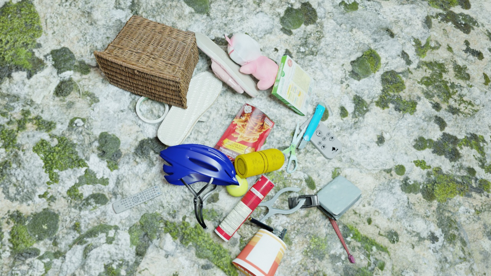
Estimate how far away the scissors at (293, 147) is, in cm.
112.8
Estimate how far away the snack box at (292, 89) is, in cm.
112.4
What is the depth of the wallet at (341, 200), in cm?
110.3
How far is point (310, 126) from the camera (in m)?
1.14
